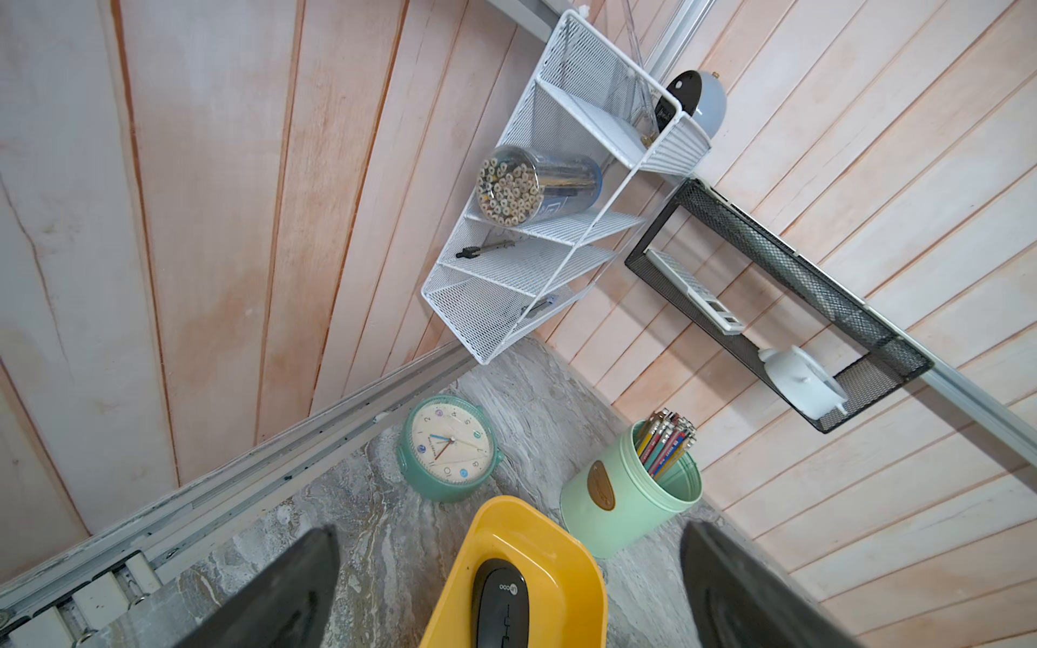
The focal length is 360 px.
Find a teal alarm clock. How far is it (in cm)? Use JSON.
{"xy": [448, 453], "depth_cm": 44.3}
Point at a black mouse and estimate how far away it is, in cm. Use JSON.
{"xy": [498, 590], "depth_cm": 36.6}
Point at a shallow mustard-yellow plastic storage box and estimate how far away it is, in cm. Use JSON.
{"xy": [513, 534], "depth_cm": 42.9}
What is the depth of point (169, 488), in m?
0.350
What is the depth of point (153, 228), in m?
0.206
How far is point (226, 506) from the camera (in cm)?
34.8
